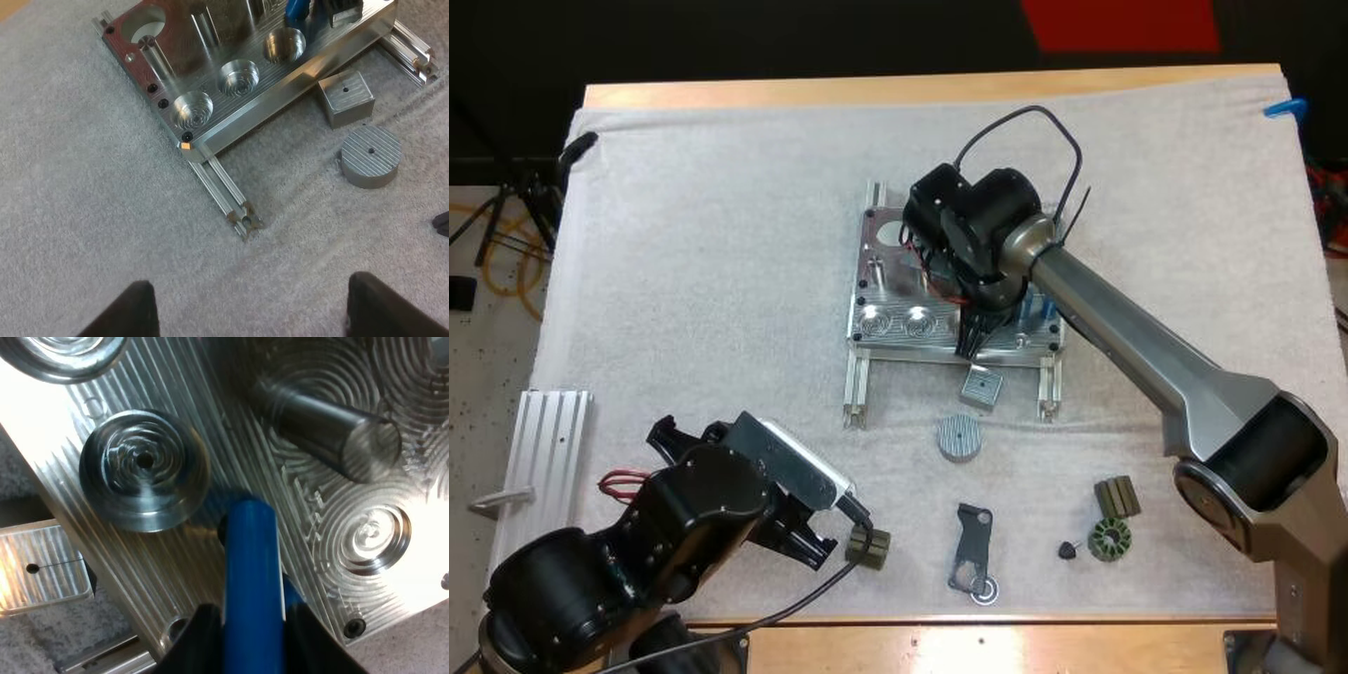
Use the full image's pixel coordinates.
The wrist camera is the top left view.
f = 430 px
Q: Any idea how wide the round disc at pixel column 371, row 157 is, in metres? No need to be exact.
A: 0.05 m wide.
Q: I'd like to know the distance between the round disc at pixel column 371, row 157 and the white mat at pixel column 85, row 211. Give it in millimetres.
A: Estimated: 286 mm.
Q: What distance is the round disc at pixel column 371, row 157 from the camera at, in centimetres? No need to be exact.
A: The depth is 37 cm.
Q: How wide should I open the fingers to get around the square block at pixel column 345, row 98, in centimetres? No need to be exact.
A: Somewhere near 4 cm.
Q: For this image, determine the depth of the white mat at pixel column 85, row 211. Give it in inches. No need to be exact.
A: I'd say 17 in.
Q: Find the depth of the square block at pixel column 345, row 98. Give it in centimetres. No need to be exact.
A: Close to 40 cm.
